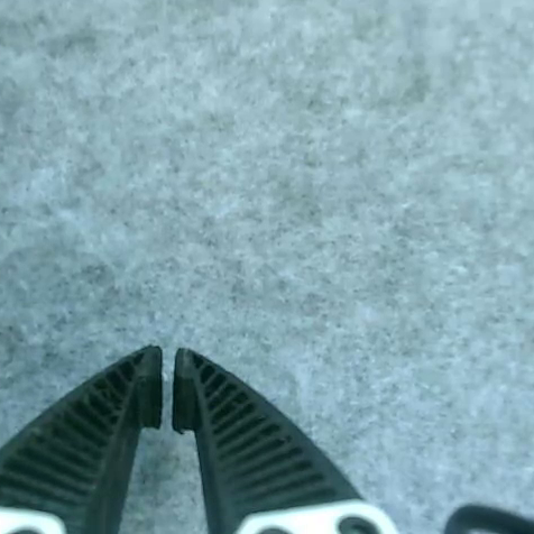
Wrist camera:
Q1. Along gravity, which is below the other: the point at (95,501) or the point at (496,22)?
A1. The point at (496,22)

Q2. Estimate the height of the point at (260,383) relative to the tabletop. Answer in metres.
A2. 0.000 m

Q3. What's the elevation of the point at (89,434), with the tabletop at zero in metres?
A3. 0.038 m

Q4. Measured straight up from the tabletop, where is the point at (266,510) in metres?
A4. 0.052 m

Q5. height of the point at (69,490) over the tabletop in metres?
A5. 0.050 m

